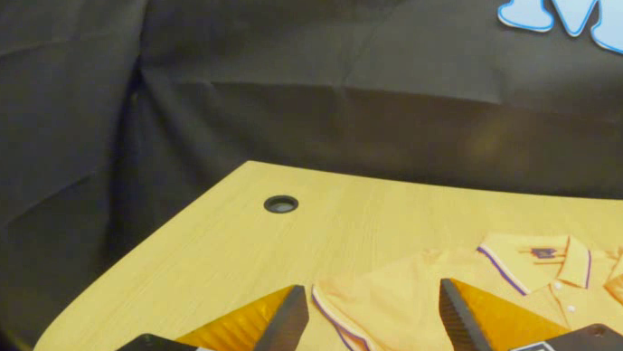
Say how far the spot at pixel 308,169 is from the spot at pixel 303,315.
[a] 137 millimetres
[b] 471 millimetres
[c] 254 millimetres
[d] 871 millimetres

[b]

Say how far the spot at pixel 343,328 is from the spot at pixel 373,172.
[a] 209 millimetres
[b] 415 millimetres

[b]

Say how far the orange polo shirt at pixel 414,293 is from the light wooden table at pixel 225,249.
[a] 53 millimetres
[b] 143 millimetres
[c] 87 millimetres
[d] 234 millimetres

[d]

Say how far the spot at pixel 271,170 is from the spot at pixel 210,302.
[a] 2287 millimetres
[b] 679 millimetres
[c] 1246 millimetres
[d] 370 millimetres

[d]

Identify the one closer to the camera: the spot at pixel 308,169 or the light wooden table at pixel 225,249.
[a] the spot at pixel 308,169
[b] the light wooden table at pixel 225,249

[b]

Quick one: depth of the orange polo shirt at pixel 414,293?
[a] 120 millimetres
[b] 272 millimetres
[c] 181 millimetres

[b]

